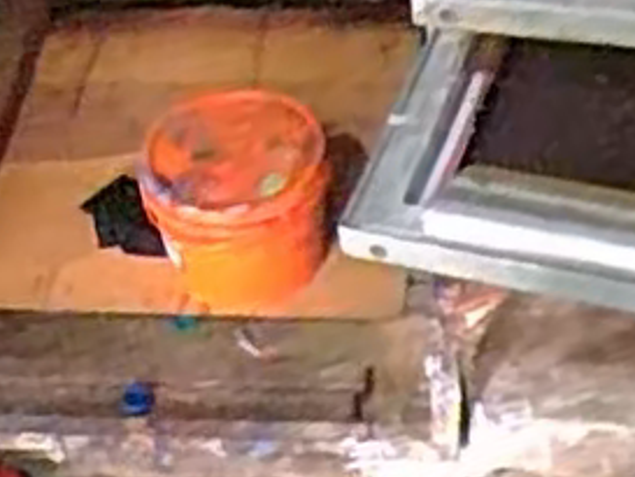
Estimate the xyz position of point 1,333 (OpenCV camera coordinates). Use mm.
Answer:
(-388, 117, 1843)

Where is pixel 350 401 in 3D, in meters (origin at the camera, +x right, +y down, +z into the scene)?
(0.036, 0.184, 1.725)

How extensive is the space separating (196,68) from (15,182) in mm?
311

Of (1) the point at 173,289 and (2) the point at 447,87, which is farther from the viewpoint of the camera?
(1) the point at 173,289

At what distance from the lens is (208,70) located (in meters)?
2.155

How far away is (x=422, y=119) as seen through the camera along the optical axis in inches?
43.51

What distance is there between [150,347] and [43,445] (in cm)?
18.0

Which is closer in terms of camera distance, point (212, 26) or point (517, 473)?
point (517, 473)

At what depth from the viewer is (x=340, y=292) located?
1796 mm

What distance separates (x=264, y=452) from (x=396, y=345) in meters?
0.206

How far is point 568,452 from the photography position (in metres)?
1.681

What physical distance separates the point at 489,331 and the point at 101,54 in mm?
721

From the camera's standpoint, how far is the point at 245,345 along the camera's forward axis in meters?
1.795

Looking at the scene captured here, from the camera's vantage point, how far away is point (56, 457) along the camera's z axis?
67.80 inches

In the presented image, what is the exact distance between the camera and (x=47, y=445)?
1.709 meters

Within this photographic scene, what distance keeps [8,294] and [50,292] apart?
0.056 m

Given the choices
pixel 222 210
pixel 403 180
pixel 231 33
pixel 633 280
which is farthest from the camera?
pixel 231 33

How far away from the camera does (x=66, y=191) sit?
6.354 ft

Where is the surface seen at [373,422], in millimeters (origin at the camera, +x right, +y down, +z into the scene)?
(62, 205, 1702)

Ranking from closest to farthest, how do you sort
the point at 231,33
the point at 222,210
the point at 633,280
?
1. the point at 633,280
2. the point at 222,210
3. the point at 231,33

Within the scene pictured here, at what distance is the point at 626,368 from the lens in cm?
167.6

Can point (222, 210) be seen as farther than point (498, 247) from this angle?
Yes

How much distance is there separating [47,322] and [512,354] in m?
0.556
